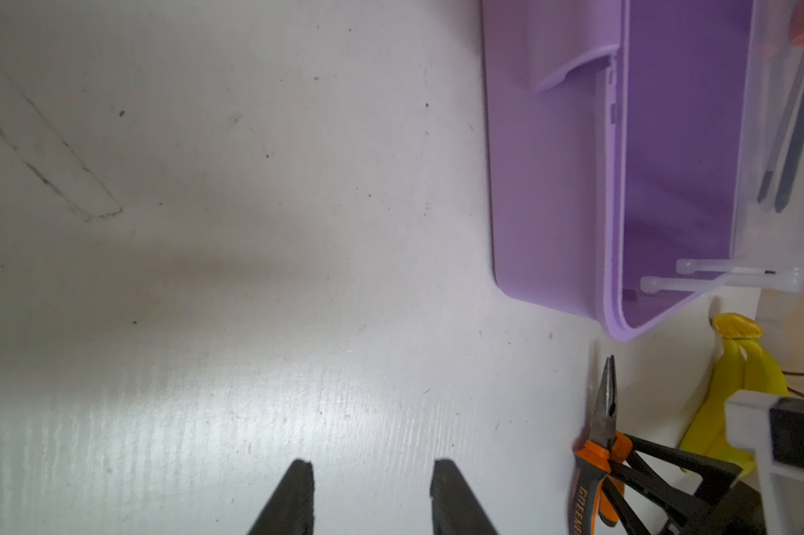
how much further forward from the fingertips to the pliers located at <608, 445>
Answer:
approximately 13 cm
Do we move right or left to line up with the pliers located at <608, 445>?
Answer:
right
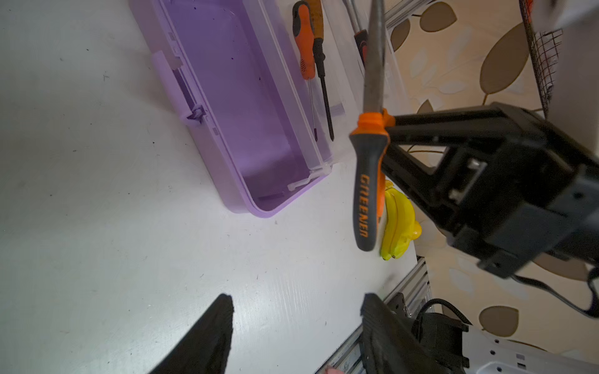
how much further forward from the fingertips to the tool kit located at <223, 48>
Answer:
approximately 28 cm
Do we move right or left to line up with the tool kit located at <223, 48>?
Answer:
left
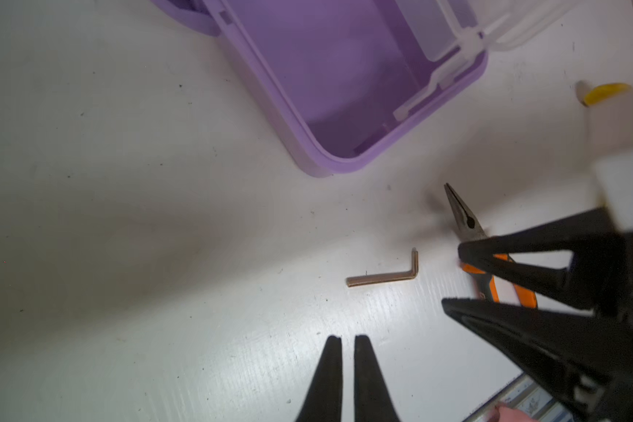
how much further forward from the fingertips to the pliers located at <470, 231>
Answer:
approximately 13 cm
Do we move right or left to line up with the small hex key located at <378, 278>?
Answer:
right
